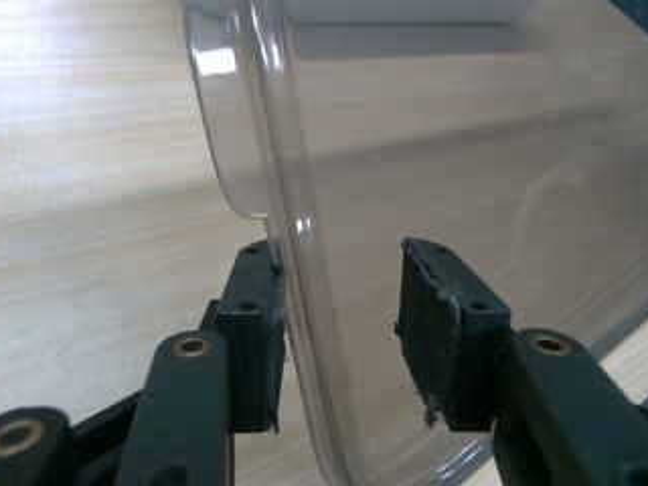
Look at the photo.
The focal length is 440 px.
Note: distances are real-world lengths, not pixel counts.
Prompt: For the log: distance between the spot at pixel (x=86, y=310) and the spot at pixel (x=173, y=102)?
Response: 4.0 in

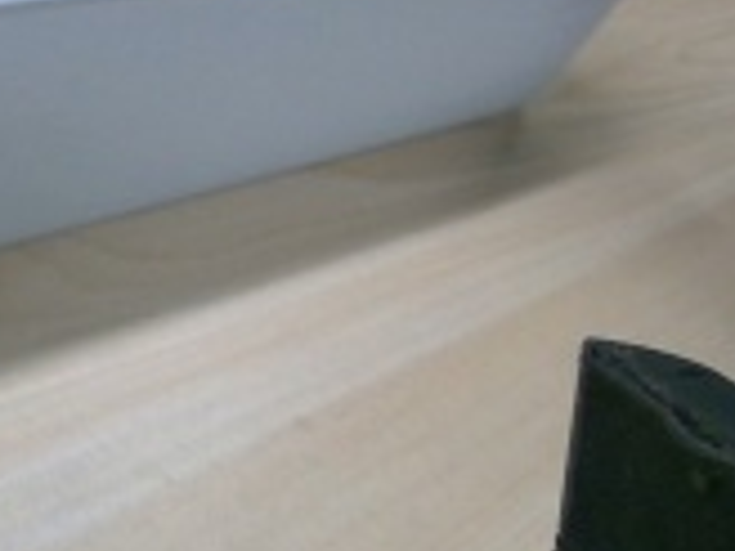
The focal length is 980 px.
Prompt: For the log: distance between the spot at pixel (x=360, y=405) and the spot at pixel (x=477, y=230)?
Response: 3.5 in

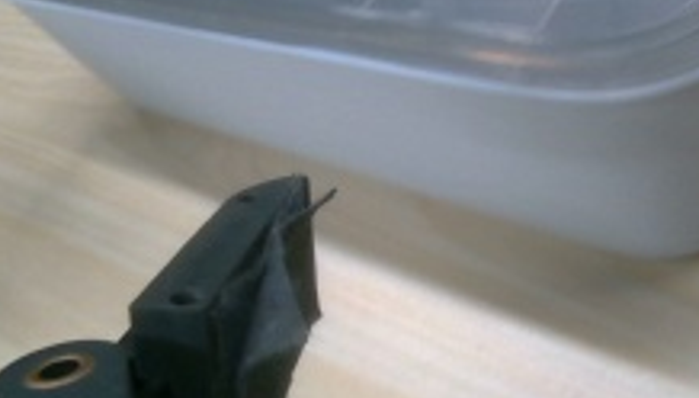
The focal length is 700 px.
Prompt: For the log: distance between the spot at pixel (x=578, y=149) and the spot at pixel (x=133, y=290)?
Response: 7.4 in

